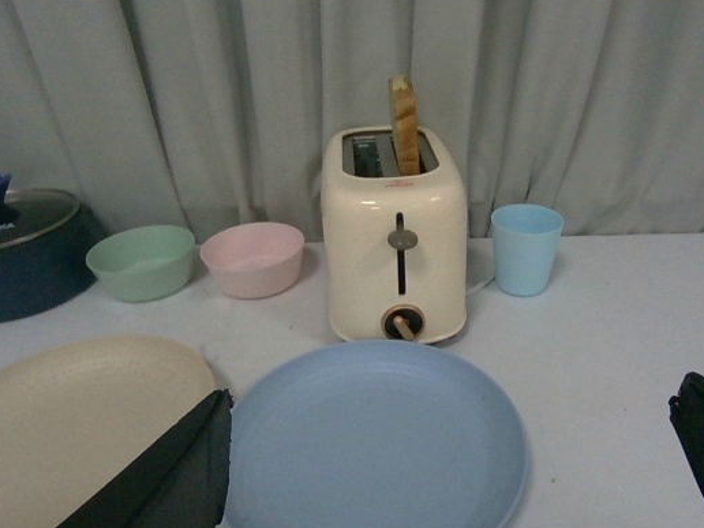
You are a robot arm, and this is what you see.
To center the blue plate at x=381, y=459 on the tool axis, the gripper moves 1.3 cm left and 25.4 cm down.
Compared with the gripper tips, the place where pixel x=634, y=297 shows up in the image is higher.
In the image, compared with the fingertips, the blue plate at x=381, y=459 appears lower.
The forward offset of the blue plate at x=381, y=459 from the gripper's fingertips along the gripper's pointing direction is 20.5 cm.
